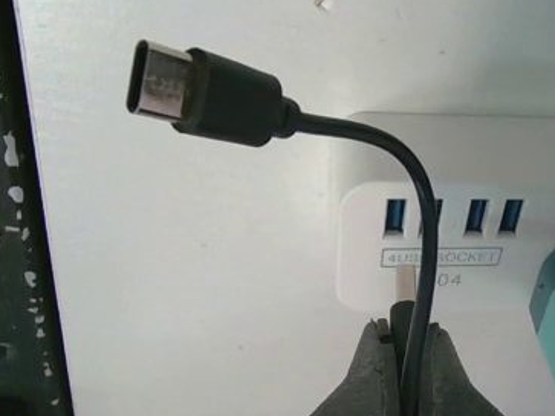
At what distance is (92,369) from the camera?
0.259 metres

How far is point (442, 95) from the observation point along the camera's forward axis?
0.592ft

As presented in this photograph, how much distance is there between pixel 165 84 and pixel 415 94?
0.350 ft

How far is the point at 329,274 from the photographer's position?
22.6cm

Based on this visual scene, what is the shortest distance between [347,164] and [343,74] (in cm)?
2.4

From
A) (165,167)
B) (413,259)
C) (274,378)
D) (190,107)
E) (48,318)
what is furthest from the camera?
(274,378)

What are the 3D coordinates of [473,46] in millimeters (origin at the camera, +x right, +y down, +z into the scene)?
(51, -43, 171)

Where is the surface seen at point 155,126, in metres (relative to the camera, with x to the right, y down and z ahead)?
(-0.031, -0.022, 0.191)

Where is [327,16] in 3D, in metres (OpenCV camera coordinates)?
(0.013, -0.047, 0.168)

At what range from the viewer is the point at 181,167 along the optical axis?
199mm

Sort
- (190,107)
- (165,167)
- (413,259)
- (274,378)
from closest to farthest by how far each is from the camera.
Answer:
1. (190,107)
2. (413,259)
3. (165,167)
4. (274,378)

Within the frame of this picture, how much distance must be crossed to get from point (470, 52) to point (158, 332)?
0.479 ft

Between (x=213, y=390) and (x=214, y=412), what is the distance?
1.5 centimetres

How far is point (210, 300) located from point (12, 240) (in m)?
0.062

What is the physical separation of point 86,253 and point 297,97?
0.284 ft

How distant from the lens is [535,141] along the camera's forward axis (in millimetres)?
175

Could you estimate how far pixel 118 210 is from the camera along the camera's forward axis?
210 millimetres

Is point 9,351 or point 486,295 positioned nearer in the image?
point 486,295

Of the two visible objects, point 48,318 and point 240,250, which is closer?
point 240,250

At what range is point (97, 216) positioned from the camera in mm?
211

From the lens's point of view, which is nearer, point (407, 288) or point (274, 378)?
point (407, 288)

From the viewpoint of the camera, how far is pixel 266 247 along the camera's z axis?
0.715 feet

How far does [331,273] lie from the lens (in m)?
0.225
